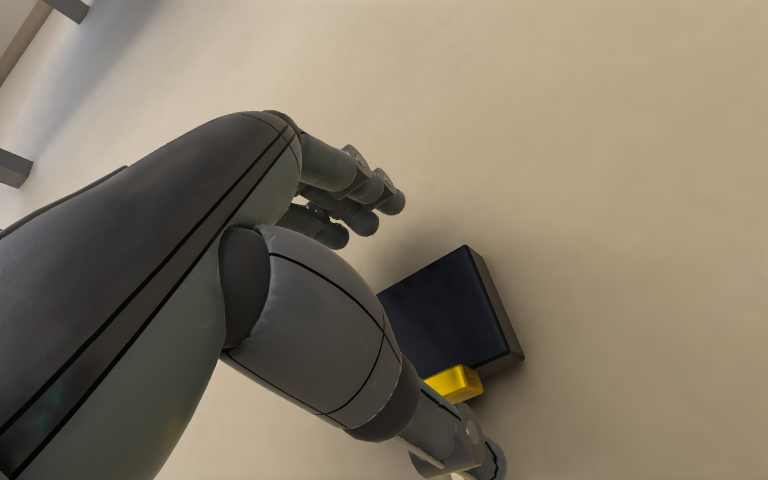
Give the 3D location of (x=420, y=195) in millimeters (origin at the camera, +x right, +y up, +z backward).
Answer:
(24, 29, -277)

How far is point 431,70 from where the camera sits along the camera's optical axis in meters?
0.316

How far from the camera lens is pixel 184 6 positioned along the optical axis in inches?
31.68

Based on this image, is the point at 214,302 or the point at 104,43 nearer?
the point at 214,302

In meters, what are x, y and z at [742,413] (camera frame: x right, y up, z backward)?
(0.127, -0.061, -0.150)

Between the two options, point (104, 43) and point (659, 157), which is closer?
point (659, 157)

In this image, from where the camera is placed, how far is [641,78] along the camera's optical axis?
0.217 m

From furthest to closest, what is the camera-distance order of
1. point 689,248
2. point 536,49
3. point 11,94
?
point 11,94 > point 536,49 > point 689,248

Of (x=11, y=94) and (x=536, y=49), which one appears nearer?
(x=536, y=49)

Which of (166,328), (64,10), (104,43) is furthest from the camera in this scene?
(64,10)

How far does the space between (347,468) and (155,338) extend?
20.6 cm

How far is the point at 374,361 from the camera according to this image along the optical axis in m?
0.103

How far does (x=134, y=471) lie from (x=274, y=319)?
3.3 cm

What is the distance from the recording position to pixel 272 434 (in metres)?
0.279

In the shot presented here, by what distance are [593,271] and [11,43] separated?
3876mm

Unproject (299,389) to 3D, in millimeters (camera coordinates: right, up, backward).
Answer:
(-19, -34, -96)

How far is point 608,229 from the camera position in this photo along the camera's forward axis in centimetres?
20.0

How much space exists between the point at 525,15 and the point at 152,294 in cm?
29.5

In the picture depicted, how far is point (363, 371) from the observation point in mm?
101

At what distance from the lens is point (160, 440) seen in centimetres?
6.5

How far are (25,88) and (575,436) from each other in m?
2.623

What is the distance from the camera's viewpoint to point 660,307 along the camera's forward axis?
176mm
